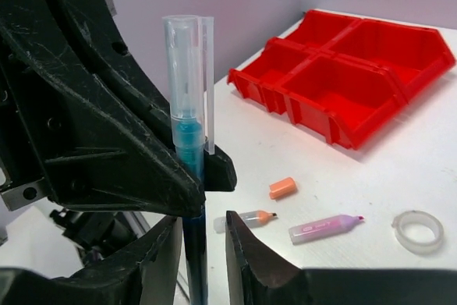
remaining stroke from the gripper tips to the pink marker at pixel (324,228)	14.3 cm.
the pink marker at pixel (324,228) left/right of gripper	Right.
